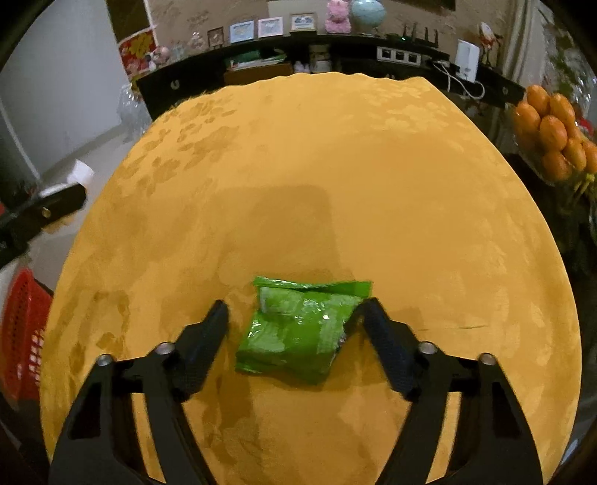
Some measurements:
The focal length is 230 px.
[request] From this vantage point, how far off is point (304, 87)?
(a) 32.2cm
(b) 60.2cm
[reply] a
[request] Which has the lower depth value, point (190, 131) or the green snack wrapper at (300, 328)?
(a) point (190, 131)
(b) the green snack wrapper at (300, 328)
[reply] b
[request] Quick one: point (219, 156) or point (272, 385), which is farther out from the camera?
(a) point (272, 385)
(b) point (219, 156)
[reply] b
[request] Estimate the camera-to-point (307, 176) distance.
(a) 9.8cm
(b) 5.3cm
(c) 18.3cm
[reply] c
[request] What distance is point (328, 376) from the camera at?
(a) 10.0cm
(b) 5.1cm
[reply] a
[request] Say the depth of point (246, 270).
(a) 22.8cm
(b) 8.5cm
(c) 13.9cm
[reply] c
